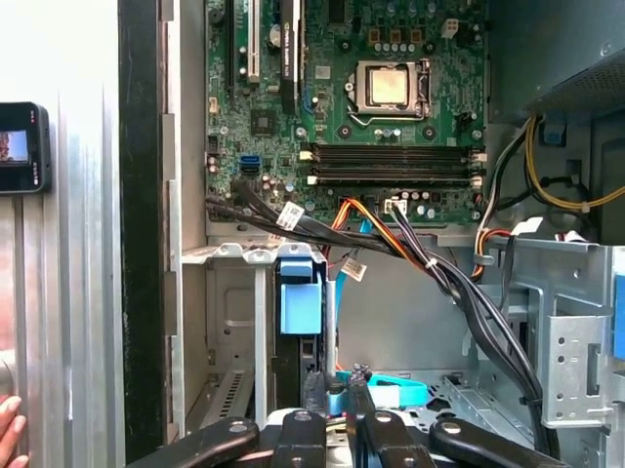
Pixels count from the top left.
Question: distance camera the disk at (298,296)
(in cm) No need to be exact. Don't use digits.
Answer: Twenty centimetres.

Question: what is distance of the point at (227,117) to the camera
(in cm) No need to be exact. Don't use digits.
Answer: Thirty-three centimetres.

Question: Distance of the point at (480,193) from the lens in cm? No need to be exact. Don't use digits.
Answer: Thirty-four centimetres.

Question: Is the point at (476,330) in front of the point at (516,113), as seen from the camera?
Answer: Yes.

